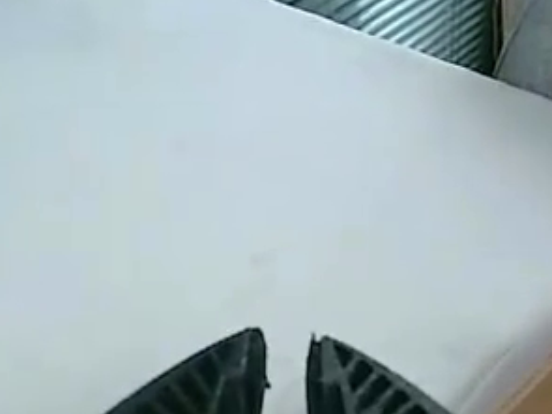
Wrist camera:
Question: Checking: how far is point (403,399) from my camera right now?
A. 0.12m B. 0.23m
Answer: A

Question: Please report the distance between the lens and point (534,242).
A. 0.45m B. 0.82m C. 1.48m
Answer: A

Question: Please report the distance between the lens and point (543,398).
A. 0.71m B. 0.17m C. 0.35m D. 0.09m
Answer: C

